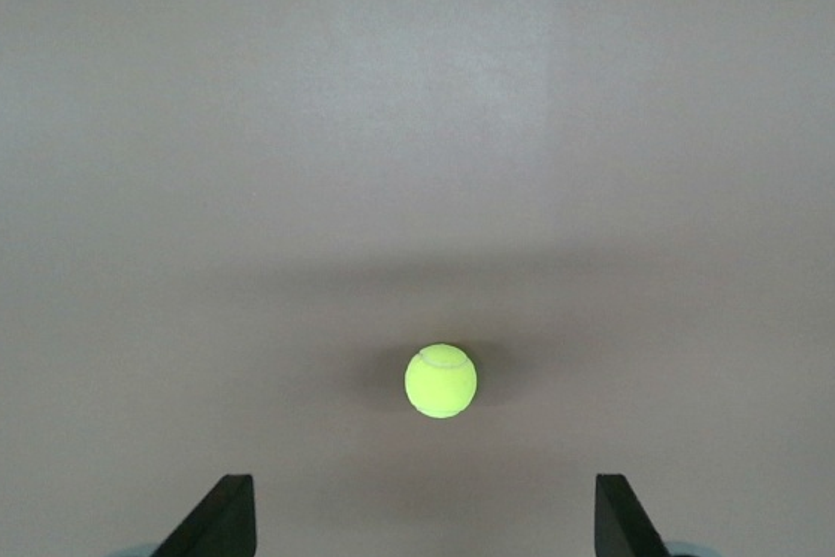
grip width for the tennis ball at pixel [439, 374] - 5.9 cm
